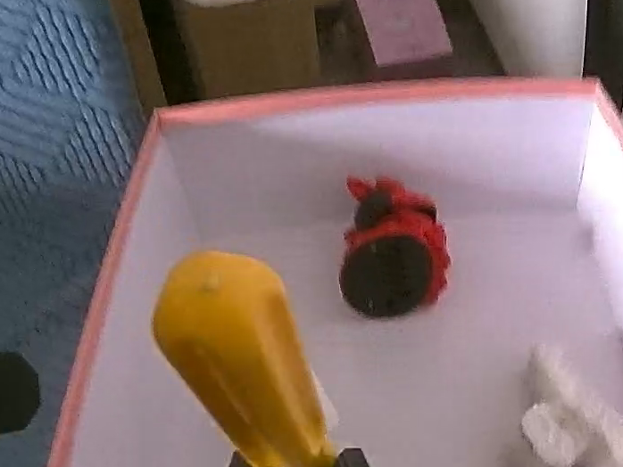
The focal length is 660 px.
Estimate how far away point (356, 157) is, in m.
0.451
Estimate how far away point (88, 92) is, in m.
0.433
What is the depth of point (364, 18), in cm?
116.6
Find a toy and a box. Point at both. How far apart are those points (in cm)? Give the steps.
Toy: pixel (393, 264), depth ≈ 40.5 cm
Box: pixel (103, 310), depth ≈ 33.1 cm
Offset in the image plane ≈ 16.3 cm
Depth offset = 40.5 − 33.1 = 7.4 cm
Straight-line distance = √(offset in the image plane² + depth offset²) = √(16.3² + 7.4²) = 17.9 cm
